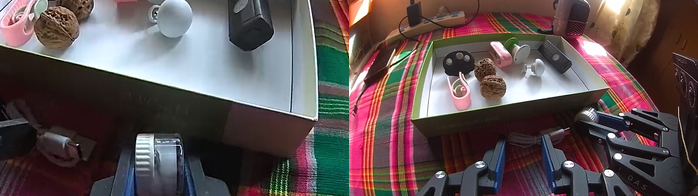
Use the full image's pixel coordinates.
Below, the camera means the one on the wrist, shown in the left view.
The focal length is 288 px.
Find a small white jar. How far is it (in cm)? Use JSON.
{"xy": [159, 165], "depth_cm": 10.4}
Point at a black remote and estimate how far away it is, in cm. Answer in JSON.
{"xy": [248, 10], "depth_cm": 16.5}
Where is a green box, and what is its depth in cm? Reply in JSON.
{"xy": [269, 131], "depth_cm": 11.7}
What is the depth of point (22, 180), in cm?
12.8
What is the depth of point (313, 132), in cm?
13.7
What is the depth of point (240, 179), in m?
0.125
